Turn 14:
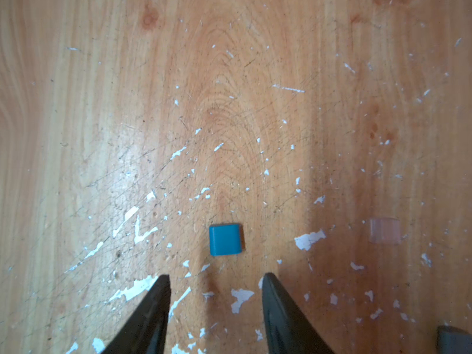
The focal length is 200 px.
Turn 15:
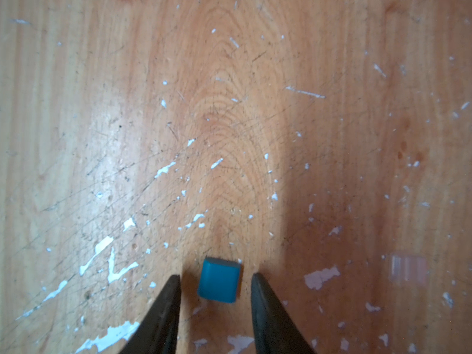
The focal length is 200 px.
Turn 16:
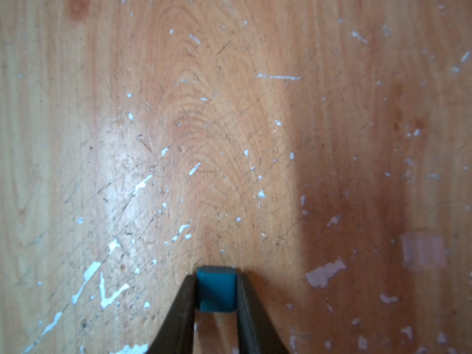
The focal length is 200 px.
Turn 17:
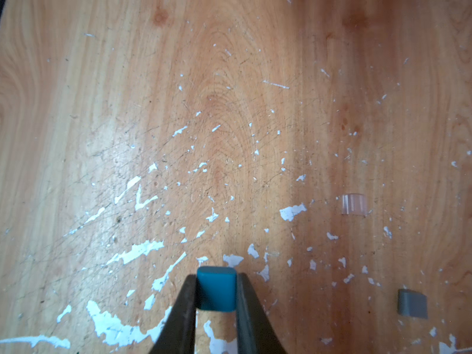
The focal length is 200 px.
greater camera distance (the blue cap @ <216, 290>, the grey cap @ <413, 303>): the grey cap
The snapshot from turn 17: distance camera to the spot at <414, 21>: 20 centimetres
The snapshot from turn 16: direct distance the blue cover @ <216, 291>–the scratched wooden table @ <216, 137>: 7 centimetres
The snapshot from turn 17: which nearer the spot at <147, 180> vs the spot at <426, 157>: the spot at <147, 180>
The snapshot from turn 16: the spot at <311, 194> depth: 10 centimetres
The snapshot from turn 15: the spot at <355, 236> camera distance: 12 centimetres
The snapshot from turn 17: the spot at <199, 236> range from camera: 14 centimetres
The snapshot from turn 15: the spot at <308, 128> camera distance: 11 centimetres
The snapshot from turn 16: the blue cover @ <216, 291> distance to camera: 9 centimetres
